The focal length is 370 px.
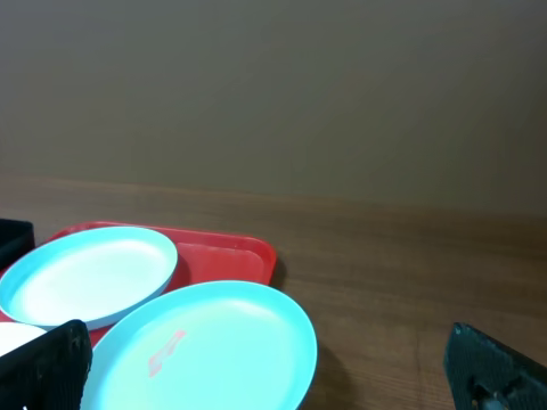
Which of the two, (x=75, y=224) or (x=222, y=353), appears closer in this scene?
(x=222, y=353)

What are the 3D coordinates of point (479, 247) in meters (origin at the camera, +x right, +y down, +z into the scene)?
(0.273, 0.057, 0.492)

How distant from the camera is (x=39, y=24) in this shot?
0.602m

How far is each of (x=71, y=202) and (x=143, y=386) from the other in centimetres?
43.7

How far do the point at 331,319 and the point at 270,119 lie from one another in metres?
0.343

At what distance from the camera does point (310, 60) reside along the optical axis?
545mm

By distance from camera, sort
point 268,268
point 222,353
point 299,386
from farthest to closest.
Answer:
point 268,268 → point 222,353 → point 299,386

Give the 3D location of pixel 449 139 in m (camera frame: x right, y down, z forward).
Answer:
(0.262, -0.098, 0.552)

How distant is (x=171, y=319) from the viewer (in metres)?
0.345

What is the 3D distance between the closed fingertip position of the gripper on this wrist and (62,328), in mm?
49

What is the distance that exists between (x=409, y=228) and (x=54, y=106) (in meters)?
0.645

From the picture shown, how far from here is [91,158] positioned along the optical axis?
691mm

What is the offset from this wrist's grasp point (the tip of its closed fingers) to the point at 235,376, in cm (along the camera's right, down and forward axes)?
(-2.9, 10.1, 19.7)

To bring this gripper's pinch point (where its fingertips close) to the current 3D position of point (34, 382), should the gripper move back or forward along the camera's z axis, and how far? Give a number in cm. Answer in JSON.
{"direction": "back", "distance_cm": 2.3}

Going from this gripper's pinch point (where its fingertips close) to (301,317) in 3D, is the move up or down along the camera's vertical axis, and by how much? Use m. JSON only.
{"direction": "down", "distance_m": 0.059}

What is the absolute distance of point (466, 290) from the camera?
0.409 metres

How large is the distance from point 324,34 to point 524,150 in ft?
1.101

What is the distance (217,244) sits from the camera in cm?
48.3

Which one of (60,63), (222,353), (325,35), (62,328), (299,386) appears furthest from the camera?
(60,63)

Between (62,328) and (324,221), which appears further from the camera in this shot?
(324,221)

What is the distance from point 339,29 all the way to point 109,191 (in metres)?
0.466

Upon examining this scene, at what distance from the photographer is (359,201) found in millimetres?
621

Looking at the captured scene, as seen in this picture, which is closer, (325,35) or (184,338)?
(184,338)

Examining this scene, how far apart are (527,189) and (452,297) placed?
27.7 cm

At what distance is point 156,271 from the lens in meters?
0.429

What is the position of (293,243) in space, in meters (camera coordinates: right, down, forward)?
(0.027, 0.052, 0.502)

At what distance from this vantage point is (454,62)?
509mm
